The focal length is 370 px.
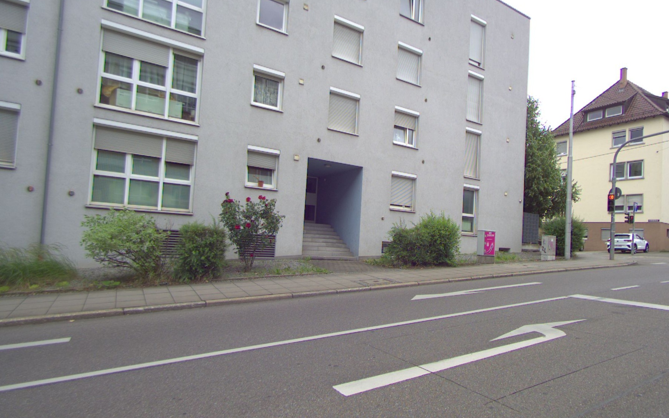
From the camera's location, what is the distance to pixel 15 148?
967 centimetres

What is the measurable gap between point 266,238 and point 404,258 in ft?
17.7

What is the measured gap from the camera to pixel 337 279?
9.73 meters

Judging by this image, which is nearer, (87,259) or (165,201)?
(87,259)

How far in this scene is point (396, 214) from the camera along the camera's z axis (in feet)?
52.1

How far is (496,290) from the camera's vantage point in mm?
8598

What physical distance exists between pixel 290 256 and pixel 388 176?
553 cm

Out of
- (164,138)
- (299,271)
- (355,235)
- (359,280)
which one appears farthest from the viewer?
(355,235)

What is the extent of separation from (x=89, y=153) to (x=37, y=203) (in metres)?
1.79

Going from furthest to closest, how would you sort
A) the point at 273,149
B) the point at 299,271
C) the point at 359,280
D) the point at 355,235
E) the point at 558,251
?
the point at 558,251, the point at 355,235, the point at 273,149, the point at 299,271, the point at 359,280

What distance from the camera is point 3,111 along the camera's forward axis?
31.8 ft

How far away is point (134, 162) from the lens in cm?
1122

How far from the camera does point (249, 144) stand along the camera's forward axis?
12.7 metres

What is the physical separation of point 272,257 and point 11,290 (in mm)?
6842

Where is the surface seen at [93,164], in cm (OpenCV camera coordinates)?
(-697, -123, 1078)

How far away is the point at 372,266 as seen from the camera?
12.4 m

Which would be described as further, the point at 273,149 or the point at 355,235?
the point at 355,235

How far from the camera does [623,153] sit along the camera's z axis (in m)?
33.0

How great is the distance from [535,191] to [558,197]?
4.78ft

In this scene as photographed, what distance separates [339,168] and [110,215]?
951 centimetres

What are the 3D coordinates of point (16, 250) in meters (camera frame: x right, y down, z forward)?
(-8.20, 1.03, 9.62)

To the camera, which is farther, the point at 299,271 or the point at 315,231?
the point at 315,231

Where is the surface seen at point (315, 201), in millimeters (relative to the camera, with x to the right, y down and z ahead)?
(-969, -369, 18440)
